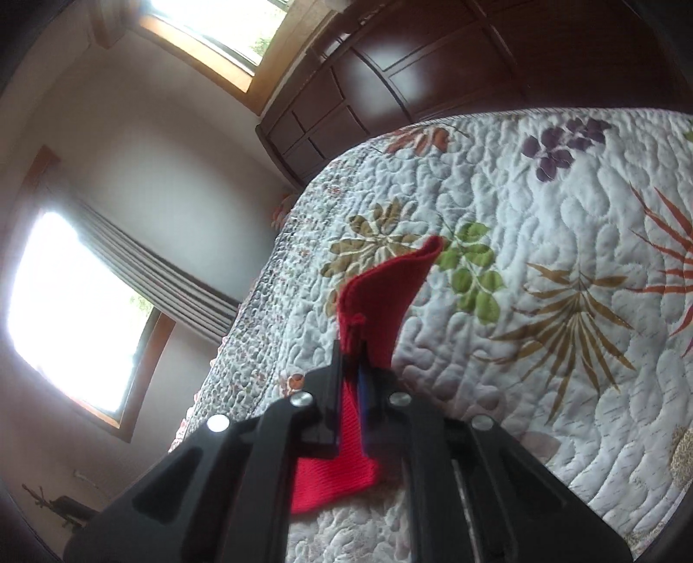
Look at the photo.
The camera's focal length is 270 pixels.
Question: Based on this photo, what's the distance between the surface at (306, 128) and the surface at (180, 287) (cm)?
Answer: 121.6 cm.

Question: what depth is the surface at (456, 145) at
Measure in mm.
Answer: 227 mm.

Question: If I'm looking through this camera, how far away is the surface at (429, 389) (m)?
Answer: 0.164 m.

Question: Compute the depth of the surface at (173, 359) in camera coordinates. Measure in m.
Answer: 1.549 m.

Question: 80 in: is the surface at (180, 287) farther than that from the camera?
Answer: No.

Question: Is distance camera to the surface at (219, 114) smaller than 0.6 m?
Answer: No.

